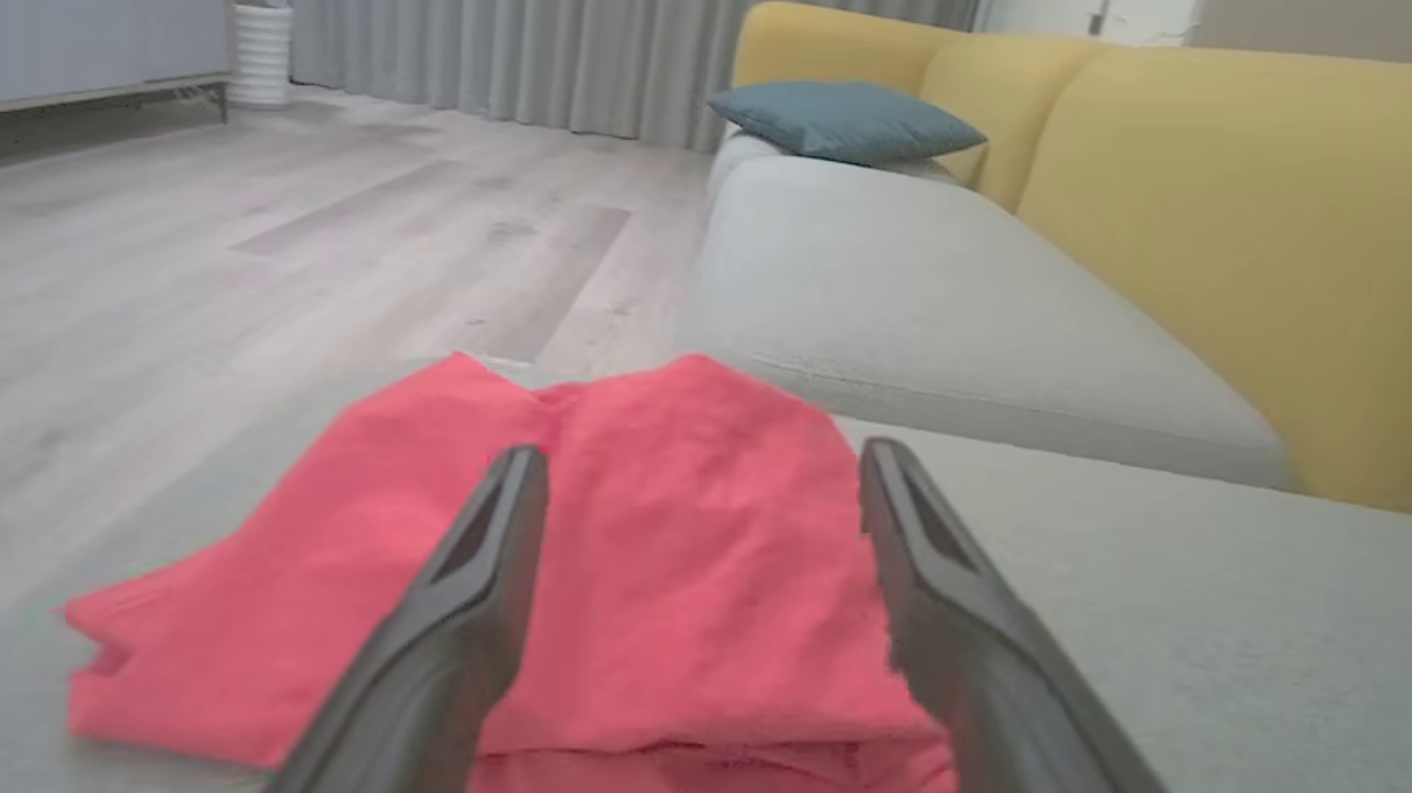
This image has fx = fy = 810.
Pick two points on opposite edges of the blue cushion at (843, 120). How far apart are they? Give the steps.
Actual size ≈ 63.9 cm
Opposite edges: (709, 100), (983, 142)
Apparent size = √((983 − 709)² + (142 − 100)²) = 277 px
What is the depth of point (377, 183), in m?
2.295
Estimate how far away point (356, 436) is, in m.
0.294
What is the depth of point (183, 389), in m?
1.135
